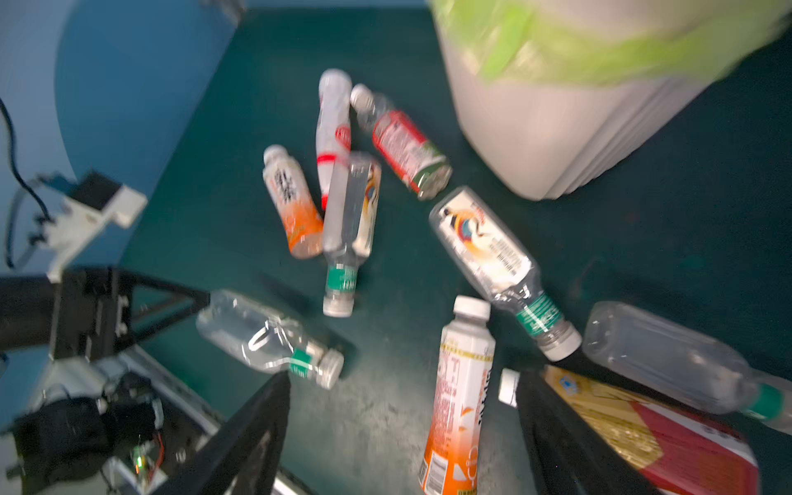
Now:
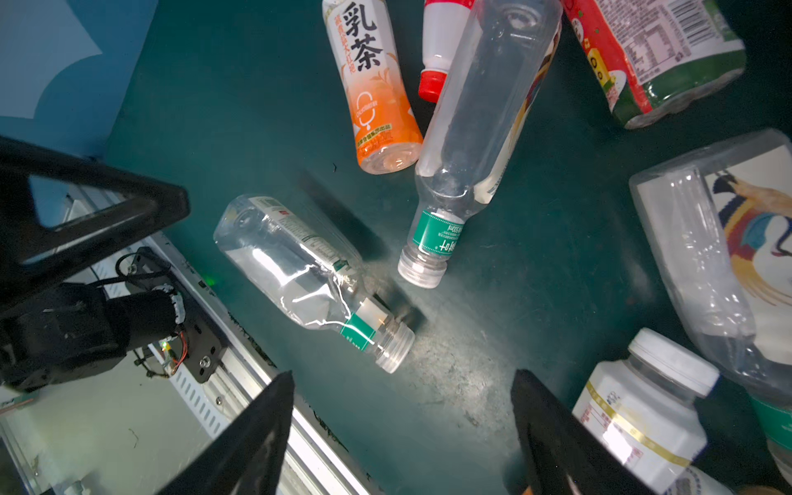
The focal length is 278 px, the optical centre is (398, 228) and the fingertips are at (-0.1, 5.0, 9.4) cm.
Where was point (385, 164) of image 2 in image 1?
[309, 250]
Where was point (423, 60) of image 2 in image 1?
[321, 190]
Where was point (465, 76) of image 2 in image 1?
[343, 193]
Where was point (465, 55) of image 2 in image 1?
[338, 183]
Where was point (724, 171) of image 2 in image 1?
[446, 206]
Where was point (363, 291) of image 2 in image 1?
[303, 334]
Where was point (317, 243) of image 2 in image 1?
[269, 308]
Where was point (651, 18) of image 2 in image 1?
[406, 154]
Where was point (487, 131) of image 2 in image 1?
[351, 215]
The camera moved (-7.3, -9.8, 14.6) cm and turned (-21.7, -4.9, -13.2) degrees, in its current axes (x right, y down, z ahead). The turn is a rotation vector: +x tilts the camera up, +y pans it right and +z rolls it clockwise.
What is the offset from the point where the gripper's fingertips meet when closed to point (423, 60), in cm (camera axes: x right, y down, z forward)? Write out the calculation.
Same point in image 1: (321, 190)
Lens distortion: small
Corrected for the turn = (321, 190) rotated by (21.7, 4.9, 13.2) degrees = (362, 57)
Disparity in x = 362 − 423 = -61 px
Pixels from centre = 362 − 398 = -36 px
Depth = (focal length × move right − pixels from centre × move ahead) ÷ disparity = (278 × (-7.3) − (-36) × 14.6) ÷ (-61) = (-2029.4 − (-525.6)) ÷ (-61) = -1503.8 ÷ (-61) = 24.7 cm
Right of the camera ≈ 2.2 cm
Down from the camera ≈ -14.0 cm
From the fingertips = (right, down, depth) − fingertips = (2.2, -14.0, 24.7) − (-0.1, 5.0, 9.4) = (2.3, -19.0, 15.3) cm
Between the fingers? no
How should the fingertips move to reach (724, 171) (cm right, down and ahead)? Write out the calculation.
Same point in image 1: (446, 206)
Lens distortion: small
Corrected for the turn = (446, 206) rotated by (21.7, 4.9, 13.2) degrees = (495, 107)
Disparity in x = 495 − 724 = -229 px
Pixels from centre = 495 − 398 = 97 px
Depth = (focal length × move right − pixels from centre × move ahead) ÷ disparity = (278 × (-7.3) − 97 × 14.6) ÷ (-229) = (-2029.4 − 1416.2) ÷ (-229) = -3445.6 ÷ (-229) = 15.0 cm
Right of the camera ≈ 17.7 cm
Down from the camera ≈ -2.8 cm
From the fingertips = (right, down, depth) − fingertips = (17.7, -2.8, 15.0) − (-0.1, 5.0, 9.4) = (17.8, -7.8, 5.6) cm
Between the fingers? no
